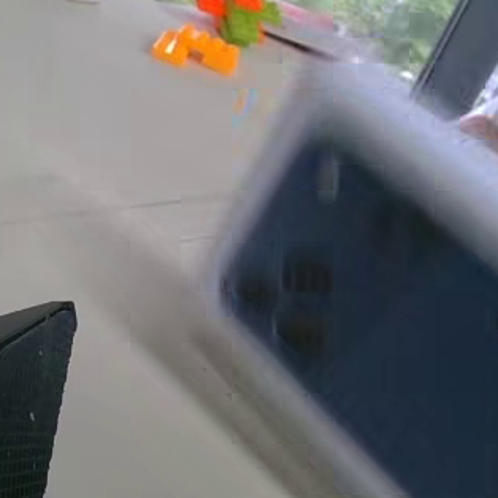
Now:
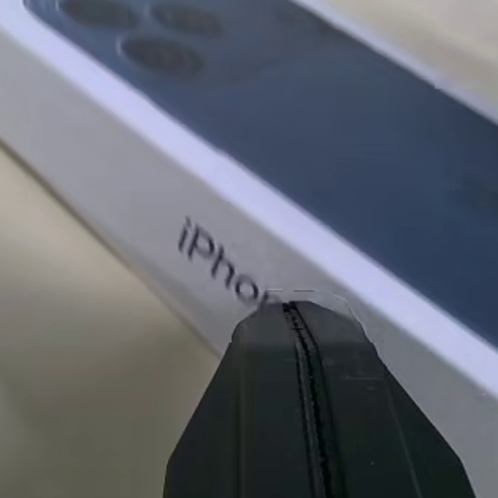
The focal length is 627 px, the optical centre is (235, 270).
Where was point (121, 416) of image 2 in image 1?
[330, 479]
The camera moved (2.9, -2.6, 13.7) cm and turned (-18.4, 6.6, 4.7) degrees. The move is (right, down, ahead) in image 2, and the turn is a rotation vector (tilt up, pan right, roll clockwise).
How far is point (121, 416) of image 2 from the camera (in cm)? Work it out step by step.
In image 1: (330, 479)
Lens distortion: small
With the camera's turn undone = (330, 479) rotated by (18.4, -6.6, -4.7) degrees = (261, 264)
Disparity in y = 264 − 416 = -152 px
Pixels from centre = 264 − 270 = -6 px
Depth = (focal length × move down − pixels from centre × move ahead) ÷ disparity = (627 × (-2.6) − (-6) × 13.7) ÷ (-152) = (-1630.2 − (-82.2)) ÷ (-152) = -1548 ÷ (-152) = 10.2 cm
